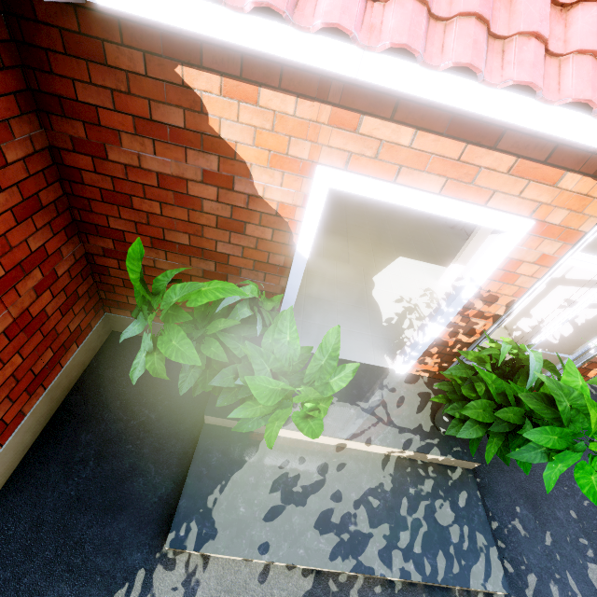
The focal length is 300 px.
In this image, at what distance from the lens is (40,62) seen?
191 cm

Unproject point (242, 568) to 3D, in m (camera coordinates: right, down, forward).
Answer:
(-0.46, 2.25, 2.48)

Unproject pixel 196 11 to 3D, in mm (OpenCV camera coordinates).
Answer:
(-504, -1416, 1474)

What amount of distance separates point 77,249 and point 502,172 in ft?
11.9

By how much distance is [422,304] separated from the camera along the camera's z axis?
4961 millimetres

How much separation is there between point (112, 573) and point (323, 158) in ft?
11.6

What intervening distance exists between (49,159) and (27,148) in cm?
21

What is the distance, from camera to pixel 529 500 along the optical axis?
3395 mm

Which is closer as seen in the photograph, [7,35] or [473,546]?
[7,35]

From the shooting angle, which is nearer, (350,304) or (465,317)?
(465,317)

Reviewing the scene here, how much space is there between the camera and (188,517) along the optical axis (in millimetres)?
2523

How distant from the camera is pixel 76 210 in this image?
2.62 meters

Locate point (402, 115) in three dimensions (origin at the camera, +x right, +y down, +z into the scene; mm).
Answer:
(677, -1193, 1942)

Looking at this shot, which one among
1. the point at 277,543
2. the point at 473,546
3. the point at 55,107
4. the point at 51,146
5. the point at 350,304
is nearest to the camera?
the point at 55,107

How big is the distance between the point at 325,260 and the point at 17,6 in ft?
13.9

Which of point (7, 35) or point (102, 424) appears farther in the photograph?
point (102, 424)

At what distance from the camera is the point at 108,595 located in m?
2.22

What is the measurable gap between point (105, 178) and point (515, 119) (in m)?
2.86

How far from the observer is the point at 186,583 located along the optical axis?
7.71ft

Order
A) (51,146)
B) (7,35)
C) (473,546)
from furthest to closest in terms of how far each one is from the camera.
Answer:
(473,546) > (51,146) > (7,35)

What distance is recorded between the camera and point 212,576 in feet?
7.91

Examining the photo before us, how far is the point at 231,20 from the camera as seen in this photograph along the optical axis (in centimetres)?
148

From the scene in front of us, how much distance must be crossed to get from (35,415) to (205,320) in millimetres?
1965
